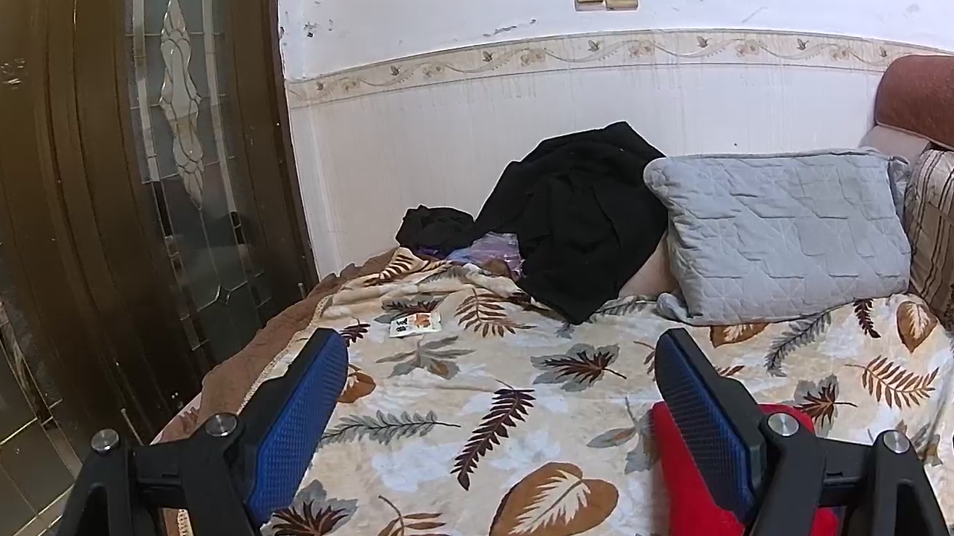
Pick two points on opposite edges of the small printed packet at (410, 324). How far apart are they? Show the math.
Actual size ≈ 10.2 cm
Edge pixels: (389, 327), (440, 321)
Size in pixels = √((440 - 389)² + (327 - 321)²) = 51 px
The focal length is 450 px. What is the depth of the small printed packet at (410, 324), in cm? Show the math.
Depth = focal length × actual size / size in pixels = 450 × 10.2 / 51 = 90.0 cm
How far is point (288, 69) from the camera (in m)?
1.312
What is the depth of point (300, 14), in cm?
130.4
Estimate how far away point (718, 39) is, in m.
1.011
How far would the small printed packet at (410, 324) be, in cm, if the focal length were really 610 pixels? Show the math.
Depth = focal length × actual size / size in pixels = 610 × 10.2 / 51 = 122.0 cm
